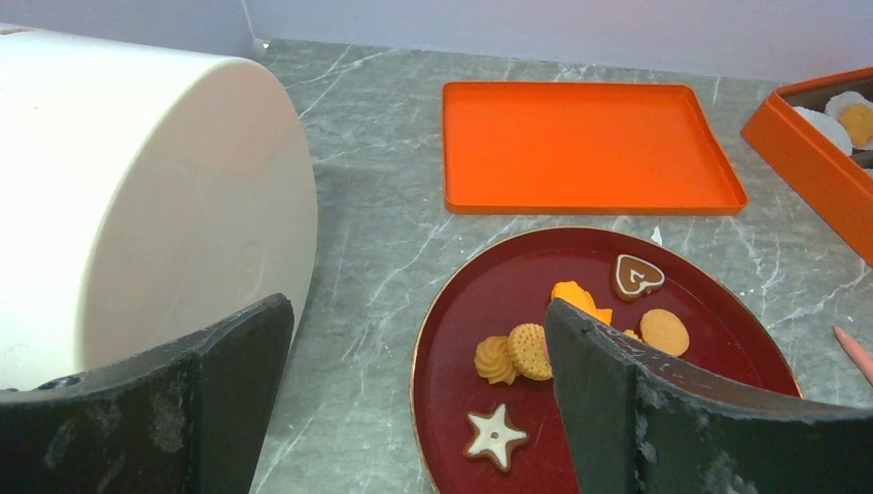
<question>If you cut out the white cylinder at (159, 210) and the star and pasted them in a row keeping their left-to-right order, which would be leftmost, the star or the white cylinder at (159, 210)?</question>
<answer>the white cylinder</answer>
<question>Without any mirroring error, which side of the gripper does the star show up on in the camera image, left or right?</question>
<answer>right</answer>
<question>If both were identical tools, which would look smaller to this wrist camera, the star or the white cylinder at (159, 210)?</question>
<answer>the star</answer>
